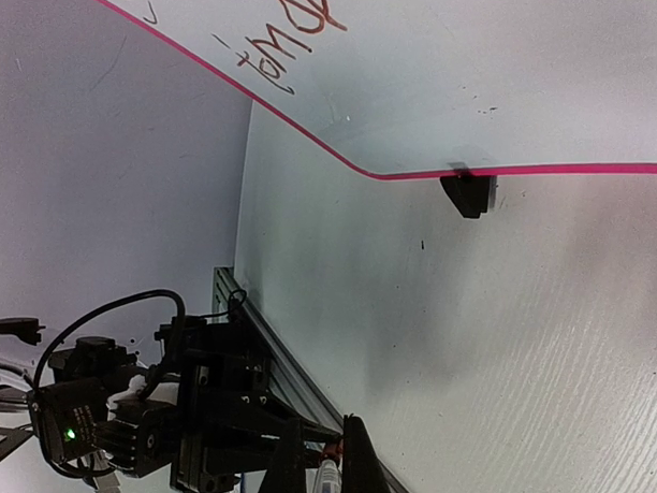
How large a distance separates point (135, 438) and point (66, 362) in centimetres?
21.6

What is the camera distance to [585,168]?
0.448 ft

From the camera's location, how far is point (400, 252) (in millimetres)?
287

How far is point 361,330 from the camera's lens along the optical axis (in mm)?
333

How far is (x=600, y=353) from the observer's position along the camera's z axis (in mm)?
146

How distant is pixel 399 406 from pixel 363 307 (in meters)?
0.10

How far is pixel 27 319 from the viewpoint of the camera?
410 mm

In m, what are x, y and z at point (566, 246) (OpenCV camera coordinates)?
(0.125, 0.000, 0.167)

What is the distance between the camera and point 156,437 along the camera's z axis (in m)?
0.15

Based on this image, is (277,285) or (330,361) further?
(277,285)

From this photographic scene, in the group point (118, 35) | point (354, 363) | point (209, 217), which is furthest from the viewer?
point (209, 217)

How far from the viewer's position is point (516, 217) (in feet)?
0.64

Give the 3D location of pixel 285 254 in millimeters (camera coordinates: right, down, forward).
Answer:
(-58, 10, 488)

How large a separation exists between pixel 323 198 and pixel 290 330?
0.606 ft

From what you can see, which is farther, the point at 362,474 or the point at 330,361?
the point at 330,361

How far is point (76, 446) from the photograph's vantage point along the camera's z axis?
183 mm

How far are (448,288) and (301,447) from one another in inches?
7.39

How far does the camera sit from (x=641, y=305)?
0.13 metres

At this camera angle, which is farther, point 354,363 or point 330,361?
point 330,361

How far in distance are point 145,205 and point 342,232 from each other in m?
0.44

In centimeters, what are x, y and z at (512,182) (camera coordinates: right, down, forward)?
(10.8, -3.8, 19.6)

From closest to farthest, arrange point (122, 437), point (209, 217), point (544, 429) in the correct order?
point (122, 437), point (544, 429), point (209, 217)

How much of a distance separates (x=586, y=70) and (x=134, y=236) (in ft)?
2.30
